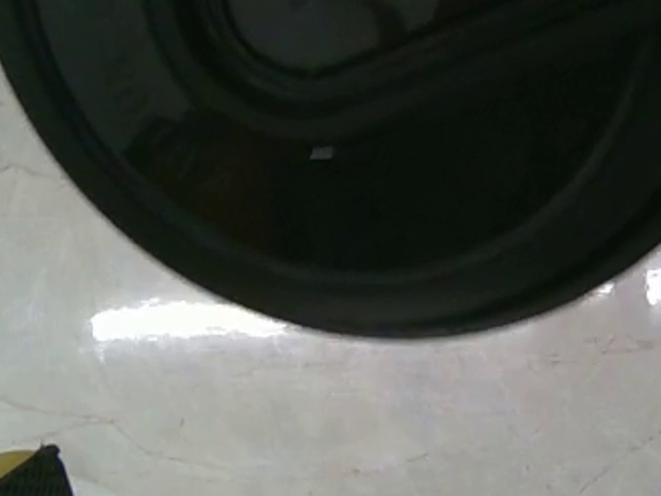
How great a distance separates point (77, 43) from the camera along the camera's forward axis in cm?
8.2

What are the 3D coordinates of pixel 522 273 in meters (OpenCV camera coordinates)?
(0.020, 0.003, 0.079)

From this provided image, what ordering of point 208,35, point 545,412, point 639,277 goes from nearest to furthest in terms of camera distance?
1. point 208,35
2. point 639,277
3. point 545,412

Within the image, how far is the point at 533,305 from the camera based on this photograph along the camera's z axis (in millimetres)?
89

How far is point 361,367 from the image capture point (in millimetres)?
235

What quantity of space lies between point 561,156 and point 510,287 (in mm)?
16

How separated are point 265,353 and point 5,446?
10.1 centimetres

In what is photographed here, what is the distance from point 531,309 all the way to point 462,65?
0.104ft

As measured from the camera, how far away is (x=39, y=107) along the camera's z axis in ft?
0.297

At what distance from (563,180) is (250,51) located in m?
0.033

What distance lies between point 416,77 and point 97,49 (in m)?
0.032

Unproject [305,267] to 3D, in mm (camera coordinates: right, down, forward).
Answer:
(-2, 2, 86)

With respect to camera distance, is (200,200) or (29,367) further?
(29,367)

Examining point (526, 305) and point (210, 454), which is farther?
point (210, 454)

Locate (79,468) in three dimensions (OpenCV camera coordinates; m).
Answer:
(-0.080, 0.071, 0.277)

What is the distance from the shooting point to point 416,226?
0.081m

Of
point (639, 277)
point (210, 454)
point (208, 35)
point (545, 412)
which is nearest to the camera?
point (208, 35)

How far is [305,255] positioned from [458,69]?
26 mm

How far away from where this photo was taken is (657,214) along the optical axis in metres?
0.080

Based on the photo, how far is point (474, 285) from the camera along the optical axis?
0.081 metres

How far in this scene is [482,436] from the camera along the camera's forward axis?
235 millimetres

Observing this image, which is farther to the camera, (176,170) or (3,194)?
(3,194)

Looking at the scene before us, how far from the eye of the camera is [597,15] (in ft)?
0.215
